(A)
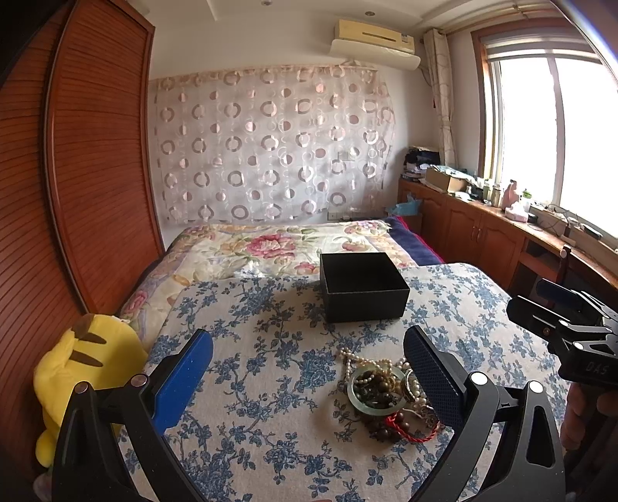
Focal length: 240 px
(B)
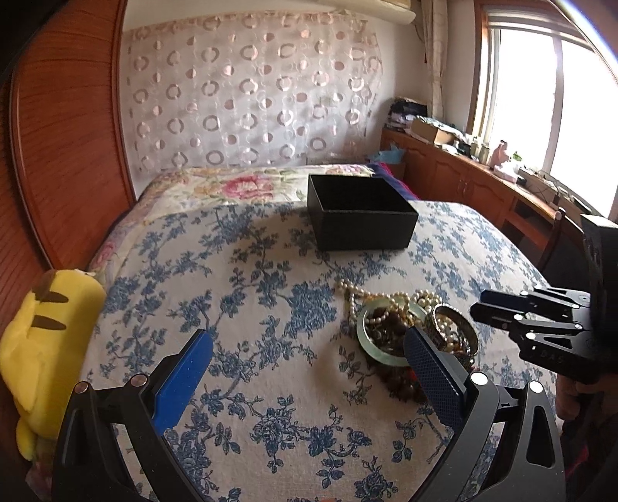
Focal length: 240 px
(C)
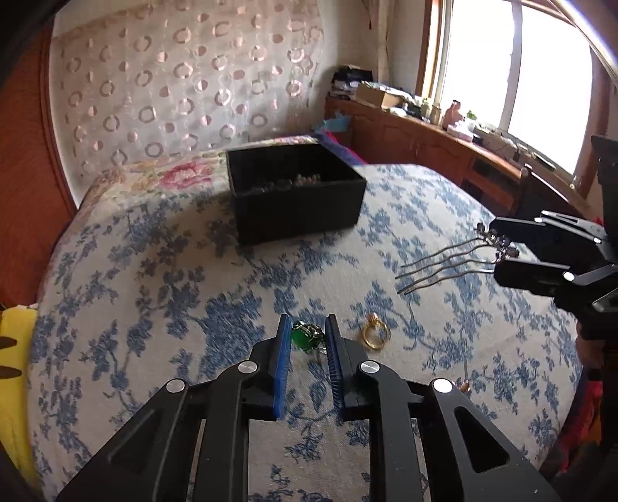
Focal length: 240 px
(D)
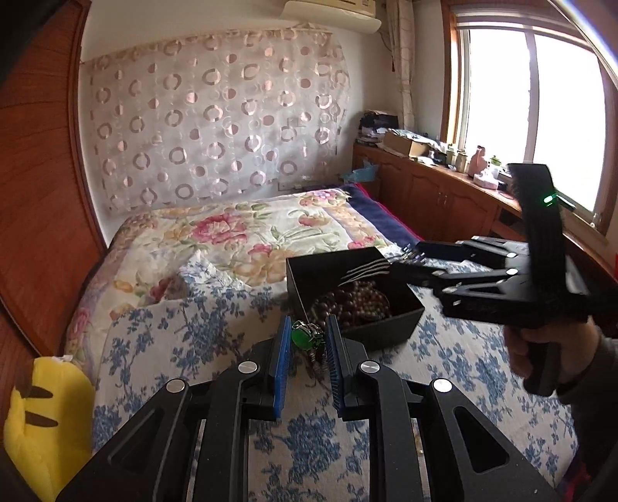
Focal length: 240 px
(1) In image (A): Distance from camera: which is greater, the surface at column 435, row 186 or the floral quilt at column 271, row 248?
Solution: The surface at column 435, row 186
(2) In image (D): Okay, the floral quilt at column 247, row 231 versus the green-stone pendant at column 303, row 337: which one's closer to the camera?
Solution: The green-stone pendant
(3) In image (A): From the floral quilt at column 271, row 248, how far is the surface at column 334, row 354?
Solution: 1.04 meters
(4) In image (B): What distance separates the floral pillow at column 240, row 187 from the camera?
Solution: 1.15 meters
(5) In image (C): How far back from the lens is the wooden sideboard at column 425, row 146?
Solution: 1.23 meters
